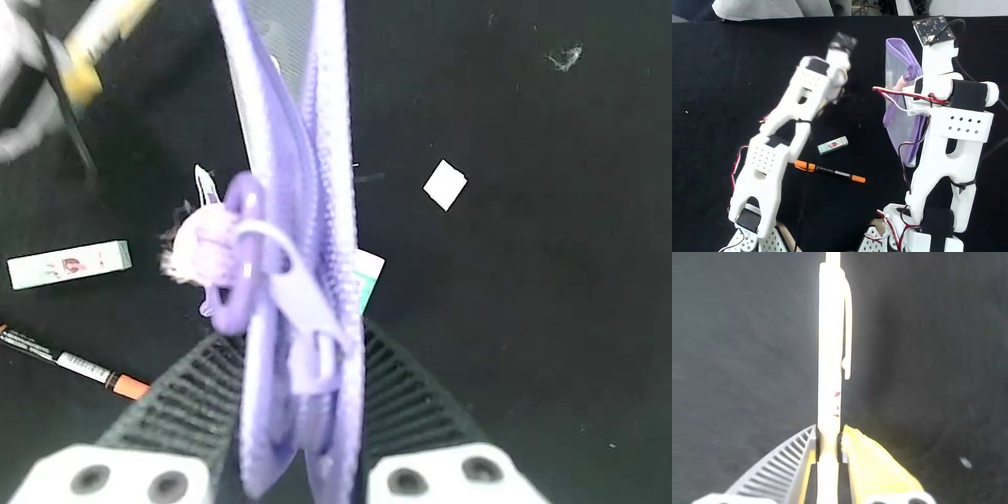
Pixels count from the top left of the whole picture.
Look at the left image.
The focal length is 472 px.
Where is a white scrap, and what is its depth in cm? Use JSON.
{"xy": [443, 184], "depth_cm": 30.6}
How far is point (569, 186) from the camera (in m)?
0.31
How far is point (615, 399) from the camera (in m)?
0.32
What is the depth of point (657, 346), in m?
0.33
